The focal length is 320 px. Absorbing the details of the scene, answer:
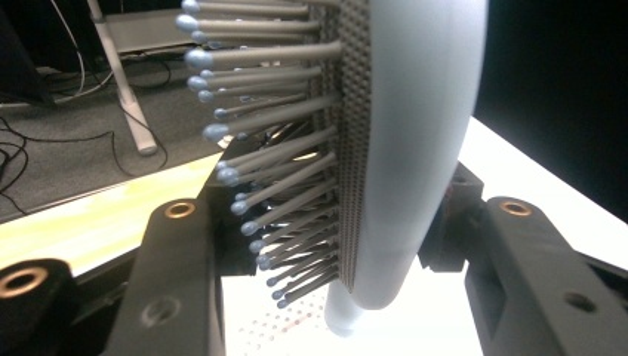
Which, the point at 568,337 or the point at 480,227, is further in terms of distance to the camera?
the point at 480,227

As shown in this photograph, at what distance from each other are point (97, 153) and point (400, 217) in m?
1.467

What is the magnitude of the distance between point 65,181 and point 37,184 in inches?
3.41

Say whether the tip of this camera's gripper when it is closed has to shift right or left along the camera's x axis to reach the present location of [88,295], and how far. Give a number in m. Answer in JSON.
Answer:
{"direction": "left", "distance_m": 0.052}

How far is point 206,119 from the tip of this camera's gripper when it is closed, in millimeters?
1467

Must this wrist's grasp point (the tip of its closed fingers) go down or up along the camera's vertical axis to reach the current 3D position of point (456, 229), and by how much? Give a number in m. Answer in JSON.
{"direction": "down", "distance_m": 0.018}

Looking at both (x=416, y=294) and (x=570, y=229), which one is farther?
(x=570, y=229)

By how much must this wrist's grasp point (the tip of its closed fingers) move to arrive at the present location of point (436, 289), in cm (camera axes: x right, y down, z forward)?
(10.9, 10.9, 19.1)

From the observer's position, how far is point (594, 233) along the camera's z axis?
359mm

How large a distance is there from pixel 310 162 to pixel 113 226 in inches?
12.83

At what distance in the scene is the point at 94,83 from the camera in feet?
4.925

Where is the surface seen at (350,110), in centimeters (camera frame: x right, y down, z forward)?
(0.7, -1.3, 6.3)

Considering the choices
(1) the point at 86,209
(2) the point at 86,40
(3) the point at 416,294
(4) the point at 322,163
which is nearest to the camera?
(4) the point at 322,163

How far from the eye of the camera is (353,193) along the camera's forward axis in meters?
0.072

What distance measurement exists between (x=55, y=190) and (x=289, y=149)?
138.0cm

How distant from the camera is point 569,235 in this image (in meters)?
0.355

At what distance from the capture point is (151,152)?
1.278 m

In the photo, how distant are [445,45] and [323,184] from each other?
0.138 ft

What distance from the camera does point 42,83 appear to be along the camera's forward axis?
119.6 cm

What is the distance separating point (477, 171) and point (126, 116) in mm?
1416

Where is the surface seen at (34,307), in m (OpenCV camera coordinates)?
(-0.048, 0.022, 0.055)

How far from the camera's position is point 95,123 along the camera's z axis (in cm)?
135.4

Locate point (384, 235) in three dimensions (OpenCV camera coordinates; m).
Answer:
(0.016, 0.013, 0.072)

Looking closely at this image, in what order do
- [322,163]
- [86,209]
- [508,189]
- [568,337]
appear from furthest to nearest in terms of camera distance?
[508,189] → [86,209] → [322,163] → [568,337]

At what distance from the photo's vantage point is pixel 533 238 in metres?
0.068

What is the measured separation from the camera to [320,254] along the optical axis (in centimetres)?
9.0
